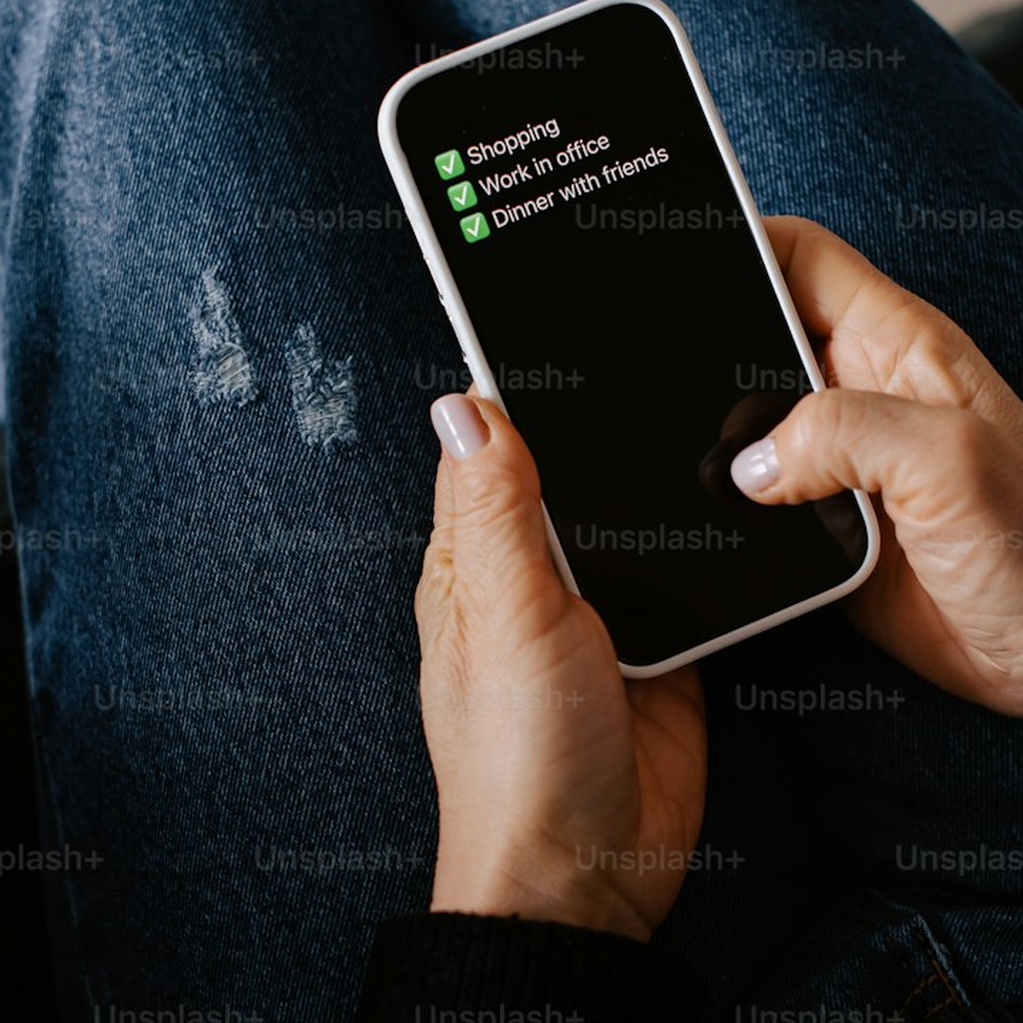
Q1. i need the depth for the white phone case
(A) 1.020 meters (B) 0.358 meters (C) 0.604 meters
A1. (B)

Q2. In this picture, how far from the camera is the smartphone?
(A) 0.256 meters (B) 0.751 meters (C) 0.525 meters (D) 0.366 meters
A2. (D)

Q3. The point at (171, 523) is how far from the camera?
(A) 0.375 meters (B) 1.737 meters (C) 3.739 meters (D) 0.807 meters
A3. (A)

